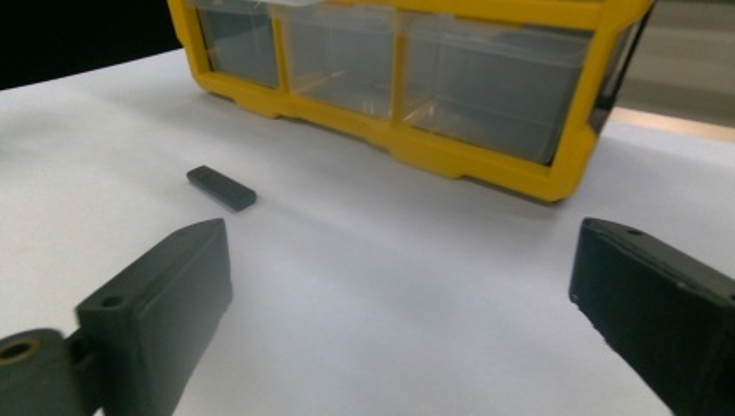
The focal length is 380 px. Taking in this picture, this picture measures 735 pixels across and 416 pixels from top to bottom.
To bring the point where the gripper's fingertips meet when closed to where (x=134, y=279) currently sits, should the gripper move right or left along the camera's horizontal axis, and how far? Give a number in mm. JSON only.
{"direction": "left", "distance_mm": 49}

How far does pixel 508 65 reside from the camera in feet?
0.739

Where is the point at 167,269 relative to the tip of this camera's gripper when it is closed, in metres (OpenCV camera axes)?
(-0.045, 0.005, -0.044)

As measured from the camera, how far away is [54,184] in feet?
0.898

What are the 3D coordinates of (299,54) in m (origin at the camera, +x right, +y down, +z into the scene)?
(-0.058, -0.131, 0.322)

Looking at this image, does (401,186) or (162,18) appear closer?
(401,186)

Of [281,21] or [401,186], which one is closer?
[401,186]

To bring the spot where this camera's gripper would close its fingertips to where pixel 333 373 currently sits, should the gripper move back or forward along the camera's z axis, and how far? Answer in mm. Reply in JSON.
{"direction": "forward", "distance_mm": 45}

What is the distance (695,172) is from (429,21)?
22.7 centimetres

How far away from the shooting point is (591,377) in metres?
0.154

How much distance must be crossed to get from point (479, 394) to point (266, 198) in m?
0.176

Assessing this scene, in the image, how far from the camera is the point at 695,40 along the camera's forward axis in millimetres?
1000

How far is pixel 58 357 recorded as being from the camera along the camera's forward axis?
51mm

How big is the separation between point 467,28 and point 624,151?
178 mm

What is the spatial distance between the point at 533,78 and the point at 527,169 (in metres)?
0.055

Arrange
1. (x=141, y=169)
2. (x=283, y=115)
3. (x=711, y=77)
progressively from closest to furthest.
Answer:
(x=141, y=169) < (x=283, y=115) < (x=711, y=77)

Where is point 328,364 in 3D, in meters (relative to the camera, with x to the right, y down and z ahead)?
(-0.016, 0.067, 0.160)

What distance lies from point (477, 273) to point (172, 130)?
297mm

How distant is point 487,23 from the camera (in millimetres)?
218

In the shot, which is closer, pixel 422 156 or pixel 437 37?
pixel 437 37

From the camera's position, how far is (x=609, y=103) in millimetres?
262

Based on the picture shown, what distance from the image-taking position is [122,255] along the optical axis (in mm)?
214

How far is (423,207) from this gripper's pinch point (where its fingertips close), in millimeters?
139

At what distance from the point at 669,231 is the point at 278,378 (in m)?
0.236

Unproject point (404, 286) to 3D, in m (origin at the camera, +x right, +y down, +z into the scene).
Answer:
(0.019, 0.041, 0.194)

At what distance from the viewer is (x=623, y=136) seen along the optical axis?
12.75 inches

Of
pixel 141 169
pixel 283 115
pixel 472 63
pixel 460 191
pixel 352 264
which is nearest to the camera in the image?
pixel 352 264
